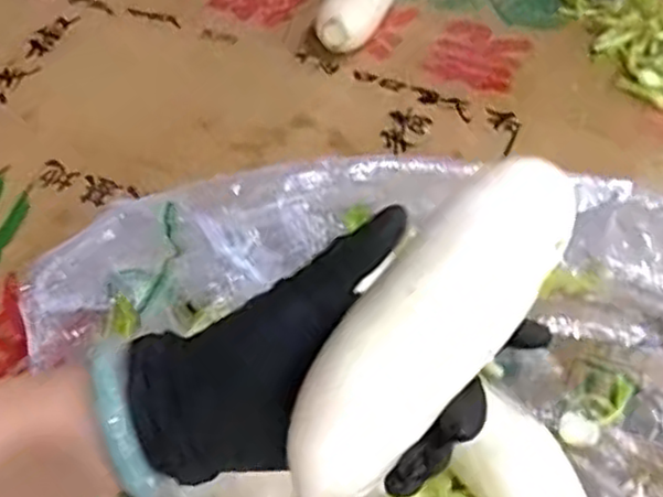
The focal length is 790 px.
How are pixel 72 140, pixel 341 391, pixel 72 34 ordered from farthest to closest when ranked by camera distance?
1. pixel 72 34
2. pixel 72 140
3. pixel 341 391

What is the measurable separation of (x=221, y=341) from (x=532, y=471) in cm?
23.4

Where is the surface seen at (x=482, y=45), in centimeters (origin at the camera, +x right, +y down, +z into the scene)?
(14.7, -19.6, 77.4)

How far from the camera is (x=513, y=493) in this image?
0.44 meters

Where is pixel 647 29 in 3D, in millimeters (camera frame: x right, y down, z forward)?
(295, -204, 742)

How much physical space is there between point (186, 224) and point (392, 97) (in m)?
0.26

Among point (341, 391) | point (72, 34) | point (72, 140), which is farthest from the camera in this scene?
point (72, 34)

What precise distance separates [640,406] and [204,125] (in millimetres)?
444

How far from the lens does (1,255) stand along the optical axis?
66.3cm

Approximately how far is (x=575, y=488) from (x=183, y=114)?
48.1 cm

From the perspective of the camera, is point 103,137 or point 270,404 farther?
point 103,137

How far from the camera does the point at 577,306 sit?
1.903 feet

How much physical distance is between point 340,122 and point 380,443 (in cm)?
47.4

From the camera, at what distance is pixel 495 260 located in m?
0.30

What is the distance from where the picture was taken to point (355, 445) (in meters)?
0.28

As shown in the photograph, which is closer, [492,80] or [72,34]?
[492,80]

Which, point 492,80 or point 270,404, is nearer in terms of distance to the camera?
point 270,404

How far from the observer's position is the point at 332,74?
0.75m

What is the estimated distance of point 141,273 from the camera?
562 mm

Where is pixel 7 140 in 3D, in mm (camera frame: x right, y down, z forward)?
(-299, -99, 741)

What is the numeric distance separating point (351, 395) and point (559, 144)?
1.521 ft

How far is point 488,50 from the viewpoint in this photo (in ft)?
2.53

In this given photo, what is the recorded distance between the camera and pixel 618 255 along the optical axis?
598mm
